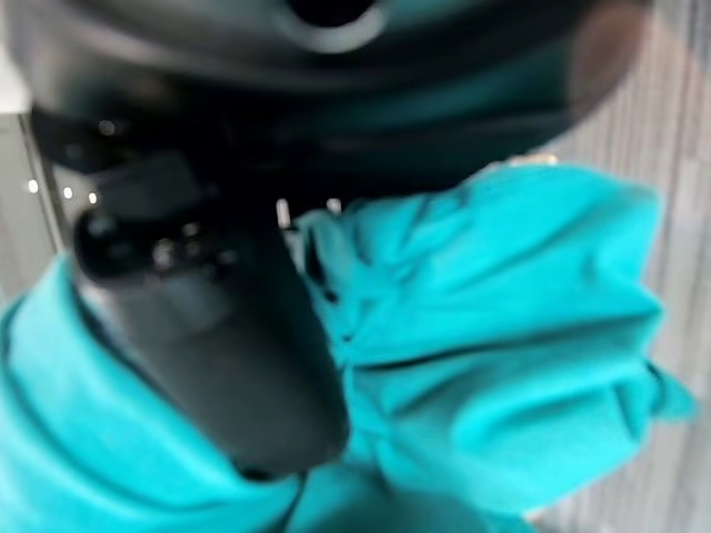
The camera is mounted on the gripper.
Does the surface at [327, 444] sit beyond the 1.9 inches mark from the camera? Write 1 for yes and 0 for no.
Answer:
1
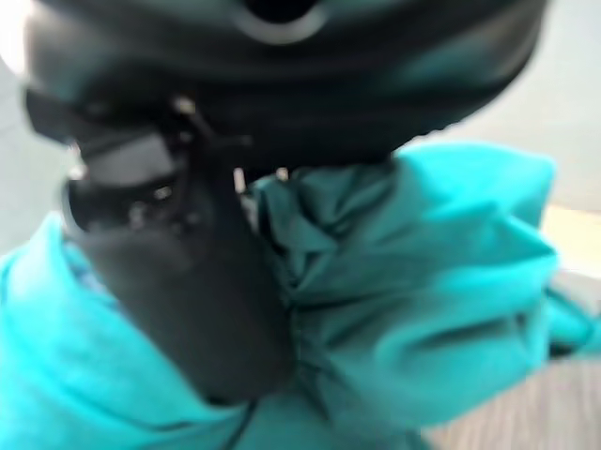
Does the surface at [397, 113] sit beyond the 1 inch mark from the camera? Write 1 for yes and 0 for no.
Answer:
1
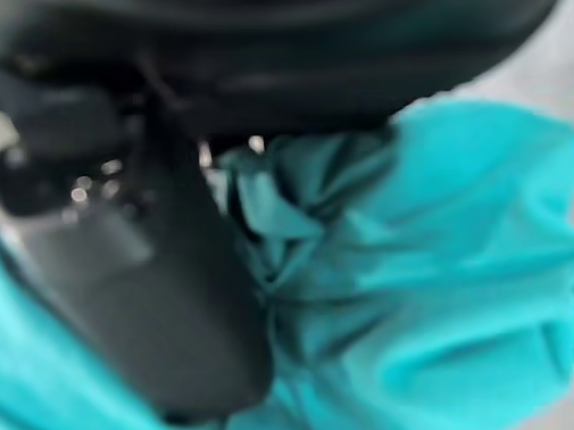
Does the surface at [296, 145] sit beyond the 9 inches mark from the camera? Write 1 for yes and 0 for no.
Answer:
0
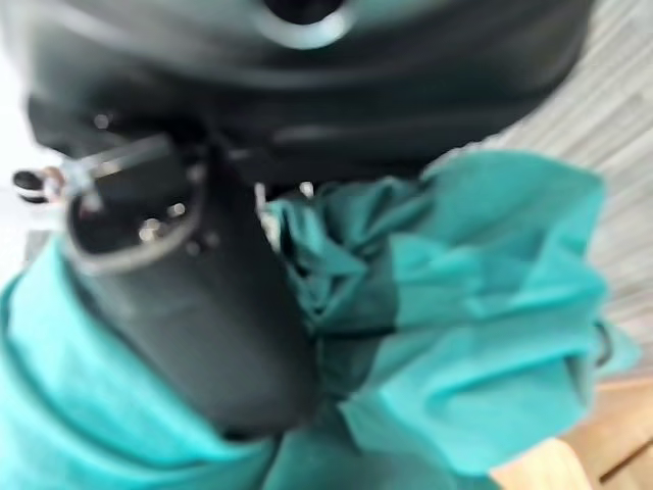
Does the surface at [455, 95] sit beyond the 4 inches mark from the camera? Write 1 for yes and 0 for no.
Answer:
0
